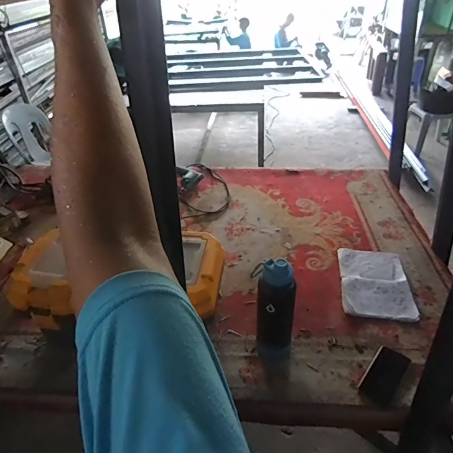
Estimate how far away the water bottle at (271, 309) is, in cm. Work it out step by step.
Edges: (272, 258), (279, 359)
Actual size ≈ 24.9 cm
Apparent size = √((279 - 272)² + (359 - 258)²) = 101 px
Focal length ≈ 350 px
Distance from the camera = focal length × actual size / apparent size = 350 × 24.9 / 101 = 86.3 cm
